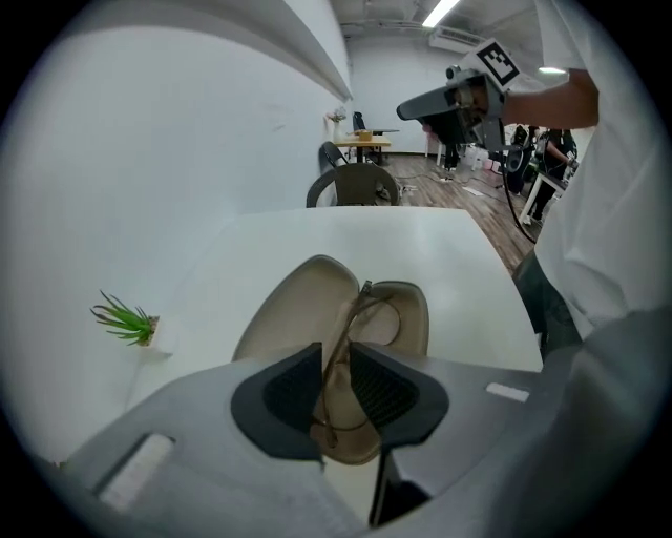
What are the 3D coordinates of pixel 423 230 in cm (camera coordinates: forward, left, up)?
(28.5, -17.3, 7.2)

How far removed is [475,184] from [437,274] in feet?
10.202

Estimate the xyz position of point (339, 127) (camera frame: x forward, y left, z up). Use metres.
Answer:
(1.273, -0.039, 1.383)

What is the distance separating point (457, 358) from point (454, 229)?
0.827 ft

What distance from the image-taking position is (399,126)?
287.9cm

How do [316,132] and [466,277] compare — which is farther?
[316,132]

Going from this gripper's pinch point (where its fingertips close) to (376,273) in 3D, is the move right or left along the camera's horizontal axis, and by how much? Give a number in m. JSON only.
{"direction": "right", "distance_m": 0.053}

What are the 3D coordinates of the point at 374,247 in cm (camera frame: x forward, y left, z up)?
(26.9, -6.7, 3.4)

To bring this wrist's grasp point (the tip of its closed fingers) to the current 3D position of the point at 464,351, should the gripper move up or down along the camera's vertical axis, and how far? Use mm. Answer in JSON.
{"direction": "down", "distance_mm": 48}

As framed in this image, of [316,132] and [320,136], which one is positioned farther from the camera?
[320,136]

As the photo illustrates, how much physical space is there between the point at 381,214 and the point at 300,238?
0.593 ft

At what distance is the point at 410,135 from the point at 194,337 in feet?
15.431

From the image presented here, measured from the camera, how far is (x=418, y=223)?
30.0cm

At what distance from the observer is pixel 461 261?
22.9 centimetres

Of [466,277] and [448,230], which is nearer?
[466,277]

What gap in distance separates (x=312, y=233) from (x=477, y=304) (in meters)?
0.308

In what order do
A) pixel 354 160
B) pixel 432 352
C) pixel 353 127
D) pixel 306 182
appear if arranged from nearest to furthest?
pixel 432 352, pixel 306 182, pixel 354 160, pixel 353 127

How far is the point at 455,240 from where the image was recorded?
0.260 m

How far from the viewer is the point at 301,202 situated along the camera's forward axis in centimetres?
88.7

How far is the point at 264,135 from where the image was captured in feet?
1.558

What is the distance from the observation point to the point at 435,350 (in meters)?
0.153

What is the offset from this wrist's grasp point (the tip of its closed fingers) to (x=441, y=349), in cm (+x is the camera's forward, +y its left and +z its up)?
(4.2, -11.5, -4.3)

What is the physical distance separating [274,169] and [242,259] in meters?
0.503

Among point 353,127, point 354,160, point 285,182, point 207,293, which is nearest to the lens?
point 207,293

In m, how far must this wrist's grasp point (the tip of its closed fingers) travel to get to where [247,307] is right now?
0.173

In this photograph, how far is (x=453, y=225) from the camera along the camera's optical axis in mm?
287

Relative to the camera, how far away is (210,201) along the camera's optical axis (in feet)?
1.050
